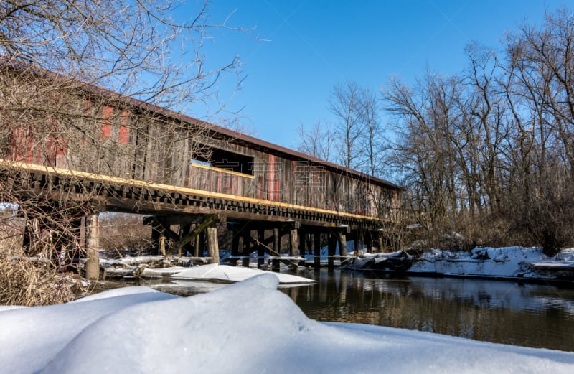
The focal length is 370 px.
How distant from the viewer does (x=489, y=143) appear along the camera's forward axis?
23656mm

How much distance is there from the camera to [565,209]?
1098 centimetres

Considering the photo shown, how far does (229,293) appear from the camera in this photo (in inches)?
56.3

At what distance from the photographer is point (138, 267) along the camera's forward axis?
9.75m

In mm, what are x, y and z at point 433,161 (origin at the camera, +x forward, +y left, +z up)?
(21844, -8631, 1477)

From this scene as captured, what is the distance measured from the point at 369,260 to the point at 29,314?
1513cm

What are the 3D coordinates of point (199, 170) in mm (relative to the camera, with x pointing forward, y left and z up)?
(11625, 2751, 517)

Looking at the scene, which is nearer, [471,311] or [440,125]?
[471,311]

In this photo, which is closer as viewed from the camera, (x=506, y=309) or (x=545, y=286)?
(x=506, y=309)

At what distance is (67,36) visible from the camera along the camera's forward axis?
9.68 feet

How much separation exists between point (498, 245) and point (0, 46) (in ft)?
50.1

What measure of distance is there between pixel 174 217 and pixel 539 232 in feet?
38.7

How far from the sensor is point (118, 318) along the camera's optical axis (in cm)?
113

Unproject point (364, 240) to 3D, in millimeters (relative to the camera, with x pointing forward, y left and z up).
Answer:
(22922, -4805, -3277)

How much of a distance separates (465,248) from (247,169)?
8.91m

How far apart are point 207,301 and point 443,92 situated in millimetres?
27059

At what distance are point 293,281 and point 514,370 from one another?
29.3 ft

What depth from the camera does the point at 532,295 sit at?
8.02m

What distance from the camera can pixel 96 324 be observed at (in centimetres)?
113

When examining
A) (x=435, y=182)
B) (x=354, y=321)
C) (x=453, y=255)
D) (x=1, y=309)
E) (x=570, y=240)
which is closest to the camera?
(x=1, y=309)

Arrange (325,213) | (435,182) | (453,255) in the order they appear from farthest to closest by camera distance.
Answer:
(435,182) > (325,213) > (453,255)

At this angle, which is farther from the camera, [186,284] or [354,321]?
[186,284]

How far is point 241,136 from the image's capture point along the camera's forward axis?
12109mm
